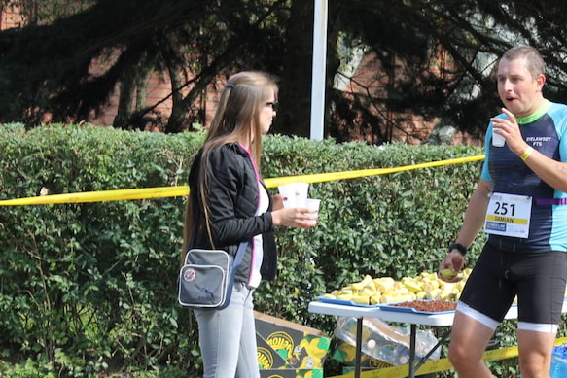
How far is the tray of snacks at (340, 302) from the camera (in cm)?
1153.1
